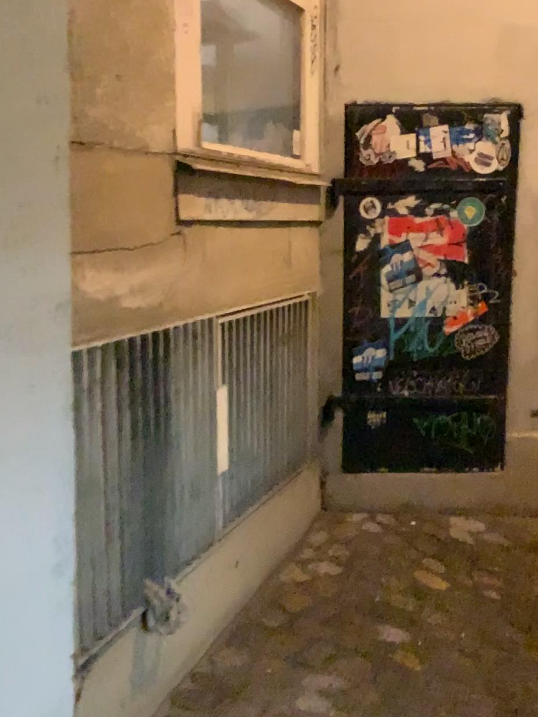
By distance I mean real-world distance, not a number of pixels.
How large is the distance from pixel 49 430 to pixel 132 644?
58cm

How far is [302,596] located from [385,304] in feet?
3.38

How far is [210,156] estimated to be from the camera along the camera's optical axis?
2.30 meters

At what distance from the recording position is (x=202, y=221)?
7.46 ft

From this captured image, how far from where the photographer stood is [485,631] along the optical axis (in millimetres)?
2515

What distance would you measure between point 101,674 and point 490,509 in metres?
1.78

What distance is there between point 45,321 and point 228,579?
1.18m

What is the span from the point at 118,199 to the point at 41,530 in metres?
0.68

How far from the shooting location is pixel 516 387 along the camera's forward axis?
323cm

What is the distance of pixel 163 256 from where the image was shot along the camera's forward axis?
6.81 ft

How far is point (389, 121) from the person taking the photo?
3066mm

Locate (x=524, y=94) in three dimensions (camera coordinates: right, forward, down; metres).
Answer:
(0.85, 3.07, -0.87)

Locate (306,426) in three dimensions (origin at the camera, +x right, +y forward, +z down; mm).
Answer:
(128, 3137, 230)

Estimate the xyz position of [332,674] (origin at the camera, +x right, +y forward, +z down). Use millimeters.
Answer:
(158, 2293, 783)

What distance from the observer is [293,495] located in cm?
302

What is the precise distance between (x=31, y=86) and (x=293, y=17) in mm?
1456

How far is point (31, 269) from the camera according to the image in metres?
1.55

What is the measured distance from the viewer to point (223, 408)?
2.47 meters
